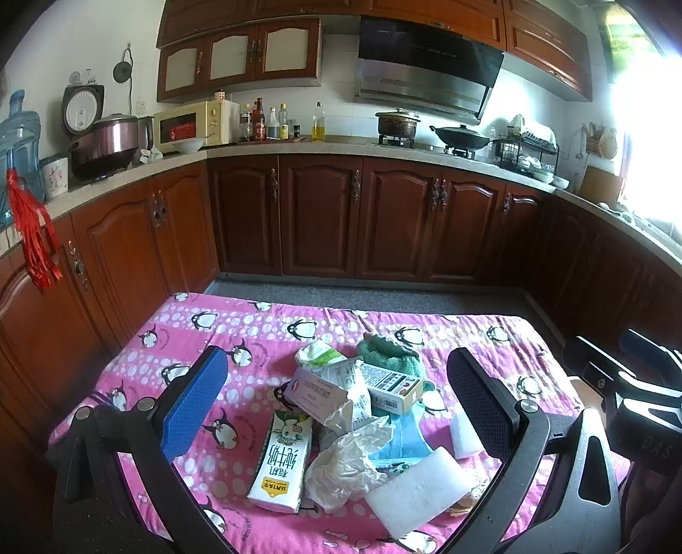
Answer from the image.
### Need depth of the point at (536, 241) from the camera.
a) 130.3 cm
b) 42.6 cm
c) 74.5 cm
a

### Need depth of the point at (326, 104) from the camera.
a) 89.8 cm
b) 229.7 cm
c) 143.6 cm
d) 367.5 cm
c

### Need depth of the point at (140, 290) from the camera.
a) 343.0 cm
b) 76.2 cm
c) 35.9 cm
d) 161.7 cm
b

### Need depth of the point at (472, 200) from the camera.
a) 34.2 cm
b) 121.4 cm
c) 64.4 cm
b

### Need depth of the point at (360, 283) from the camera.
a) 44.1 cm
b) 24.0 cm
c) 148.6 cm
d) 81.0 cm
c

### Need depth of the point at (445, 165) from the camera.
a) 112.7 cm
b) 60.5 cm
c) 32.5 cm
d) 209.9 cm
a

